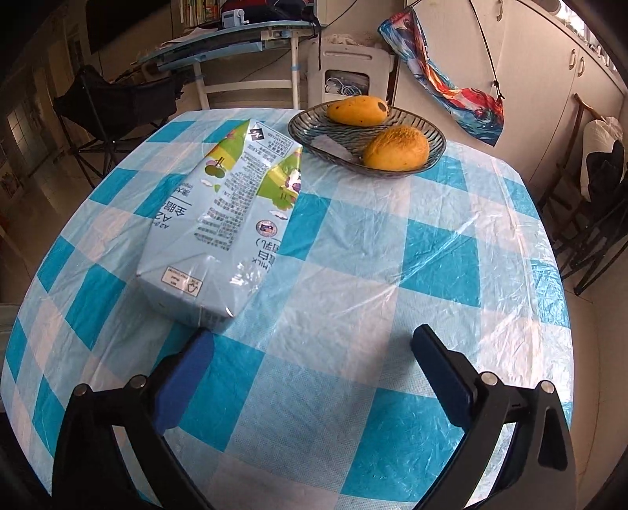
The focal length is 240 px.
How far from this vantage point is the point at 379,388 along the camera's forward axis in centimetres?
9.8

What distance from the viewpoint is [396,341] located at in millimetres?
109

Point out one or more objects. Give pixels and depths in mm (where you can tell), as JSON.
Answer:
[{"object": "pale blue milk carton", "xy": [223, 219], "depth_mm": 101}, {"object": "blue-checked tablecloth", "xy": [392, 274], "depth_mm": 131}, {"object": "glass dish", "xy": [314, 137]}]

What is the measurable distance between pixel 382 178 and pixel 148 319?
193 millimetres

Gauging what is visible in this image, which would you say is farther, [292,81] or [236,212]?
[292,81]

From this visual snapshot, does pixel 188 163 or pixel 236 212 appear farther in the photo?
pixel 188 163

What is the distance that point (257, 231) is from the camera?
0.345 ft

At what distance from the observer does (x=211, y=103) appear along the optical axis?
1204 mm

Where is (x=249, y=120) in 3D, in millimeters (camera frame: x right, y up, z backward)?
(-41, 91, -131)

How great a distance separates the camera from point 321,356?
0.107 meters

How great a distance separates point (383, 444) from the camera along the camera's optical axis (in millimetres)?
82

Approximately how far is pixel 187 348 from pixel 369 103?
0.831 ft

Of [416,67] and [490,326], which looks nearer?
[490,326]

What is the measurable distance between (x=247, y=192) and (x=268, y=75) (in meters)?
1.330

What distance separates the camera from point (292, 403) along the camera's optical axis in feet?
0.309

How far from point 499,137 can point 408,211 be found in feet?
3.507

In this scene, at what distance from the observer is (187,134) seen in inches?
9.38

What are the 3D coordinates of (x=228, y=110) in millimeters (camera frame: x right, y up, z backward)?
(-119, 212, -271)
